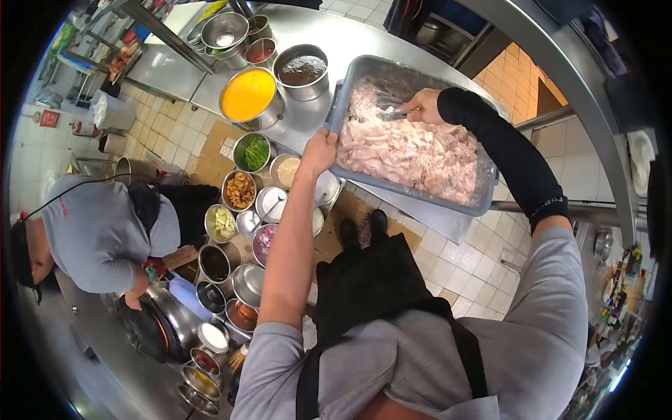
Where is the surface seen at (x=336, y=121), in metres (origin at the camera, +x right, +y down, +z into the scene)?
(0.001, -0.228, 0.522)

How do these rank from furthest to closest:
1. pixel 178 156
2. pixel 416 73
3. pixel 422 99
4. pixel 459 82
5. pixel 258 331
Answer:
pixel 178 156 → pixel 459 82 → pixel 416 73 → pixel 422 99 → pixel 258 331

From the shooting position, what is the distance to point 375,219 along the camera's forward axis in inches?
56.89

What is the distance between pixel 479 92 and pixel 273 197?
0.869 m

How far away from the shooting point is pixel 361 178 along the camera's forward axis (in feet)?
1.673

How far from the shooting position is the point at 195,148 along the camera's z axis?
4.900 feet

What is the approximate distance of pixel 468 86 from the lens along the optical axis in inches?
23.41

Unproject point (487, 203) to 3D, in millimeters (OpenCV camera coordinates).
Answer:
(430, -18, 503)

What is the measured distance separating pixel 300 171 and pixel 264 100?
0.961 feet

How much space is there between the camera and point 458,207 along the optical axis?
51.0cm

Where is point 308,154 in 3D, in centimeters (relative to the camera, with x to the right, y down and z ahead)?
(-5.8, -12.0, 45.3)

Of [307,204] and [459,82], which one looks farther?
[459,82]

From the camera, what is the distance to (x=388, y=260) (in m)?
0.713

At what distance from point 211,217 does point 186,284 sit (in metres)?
0.410

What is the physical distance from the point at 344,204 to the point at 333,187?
30.78 inches

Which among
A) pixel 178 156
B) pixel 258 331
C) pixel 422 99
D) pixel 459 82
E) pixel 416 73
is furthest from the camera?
pixel 178 156

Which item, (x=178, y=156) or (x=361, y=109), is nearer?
(x=361, y=109)

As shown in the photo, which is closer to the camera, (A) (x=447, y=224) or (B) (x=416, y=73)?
(B) (x=416, y=73)

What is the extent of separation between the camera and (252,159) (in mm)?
731

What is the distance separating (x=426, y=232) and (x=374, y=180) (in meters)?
1.119

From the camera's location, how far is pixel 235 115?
542 mm

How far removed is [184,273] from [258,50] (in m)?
1.075

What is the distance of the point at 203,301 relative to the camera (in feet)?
2.367
